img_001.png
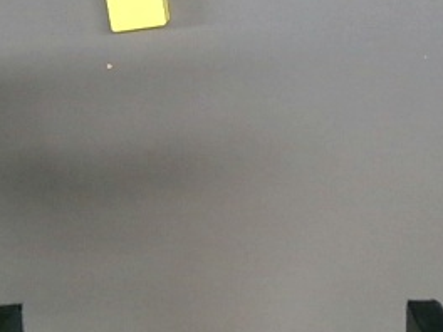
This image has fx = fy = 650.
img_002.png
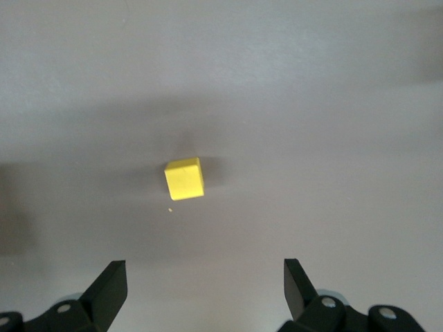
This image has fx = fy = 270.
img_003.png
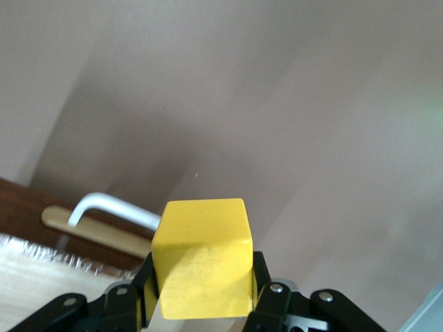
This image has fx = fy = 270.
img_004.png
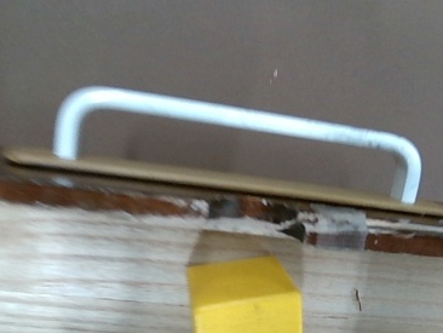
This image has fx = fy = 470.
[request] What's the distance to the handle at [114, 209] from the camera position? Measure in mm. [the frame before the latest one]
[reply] about 231 millimetres
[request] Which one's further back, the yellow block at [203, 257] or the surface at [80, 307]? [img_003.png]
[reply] the yellow block at [203, 257]
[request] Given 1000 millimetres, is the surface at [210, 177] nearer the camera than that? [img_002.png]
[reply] yes
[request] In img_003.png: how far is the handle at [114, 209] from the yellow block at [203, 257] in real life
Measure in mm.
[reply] about 135 millimetres
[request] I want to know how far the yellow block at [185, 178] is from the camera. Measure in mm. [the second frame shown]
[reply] about 396 millimetres
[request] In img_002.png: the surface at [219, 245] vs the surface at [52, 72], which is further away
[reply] the surface at [219, 245]
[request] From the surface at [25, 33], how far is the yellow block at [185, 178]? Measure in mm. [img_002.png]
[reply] about 309 millimetres
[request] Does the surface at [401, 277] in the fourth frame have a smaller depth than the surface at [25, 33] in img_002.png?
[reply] yes
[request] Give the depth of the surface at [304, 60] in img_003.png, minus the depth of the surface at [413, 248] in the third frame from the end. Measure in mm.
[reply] -129 millimetres
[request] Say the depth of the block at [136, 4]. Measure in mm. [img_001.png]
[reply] about 572 millimetres
